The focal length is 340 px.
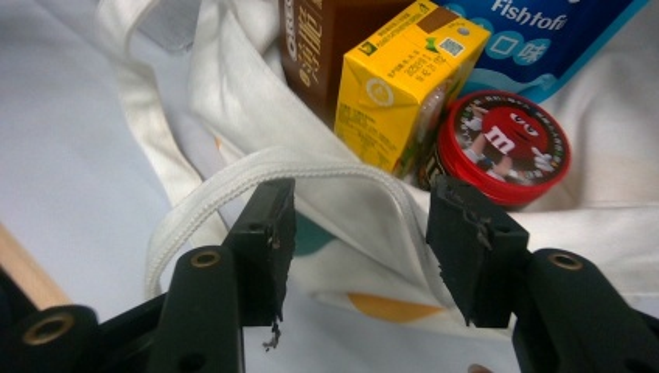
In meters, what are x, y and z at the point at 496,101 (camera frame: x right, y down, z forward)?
(0.091, -0.046, 0.184)

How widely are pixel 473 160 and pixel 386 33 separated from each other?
7.4 cm

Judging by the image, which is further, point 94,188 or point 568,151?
point 94,188

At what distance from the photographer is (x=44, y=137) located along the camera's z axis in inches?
9.46

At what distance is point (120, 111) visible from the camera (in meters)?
0.26

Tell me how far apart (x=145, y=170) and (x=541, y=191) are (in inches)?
9.51

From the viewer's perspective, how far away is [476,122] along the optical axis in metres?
0.17

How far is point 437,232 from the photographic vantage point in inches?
3.74

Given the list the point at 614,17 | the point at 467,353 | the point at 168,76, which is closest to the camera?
the point at 614,17

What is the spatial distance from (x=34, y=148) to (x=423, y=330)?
287 millimetres

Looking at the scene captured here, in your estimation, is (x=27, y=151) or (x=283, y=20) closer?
(x=283, y=20)

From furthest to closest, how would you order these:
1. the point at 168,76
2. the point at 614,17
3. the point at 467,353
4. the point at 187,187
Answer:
the point at 168,76 → the point at 187,187 → the point at 467,353 → the point at 614,17

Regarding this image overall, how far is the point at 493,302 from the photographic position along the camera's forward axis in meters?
0.07

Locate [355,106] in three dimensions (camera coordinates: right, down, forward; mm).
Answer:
(13, -39, 164)

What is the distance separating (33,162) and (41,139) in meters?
0.02

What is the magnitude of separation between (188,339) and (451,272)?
6.3 cm

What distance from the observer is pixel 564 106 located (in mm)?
210

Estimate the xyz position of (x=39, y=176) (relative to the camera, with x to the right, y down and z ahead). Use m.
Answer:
(-0.195, -0.006, 0.226)

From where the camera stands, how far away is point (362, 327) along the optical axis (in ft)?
0.64

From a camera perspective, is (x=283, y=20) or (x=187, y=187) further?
(x=187, y=187)

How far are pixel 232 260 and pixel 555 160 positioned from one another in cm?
16.8

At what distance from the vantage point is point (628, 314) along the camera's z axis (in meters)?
0.05

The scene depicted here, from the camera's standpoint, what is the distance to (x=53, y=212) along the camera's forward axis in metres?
0.21
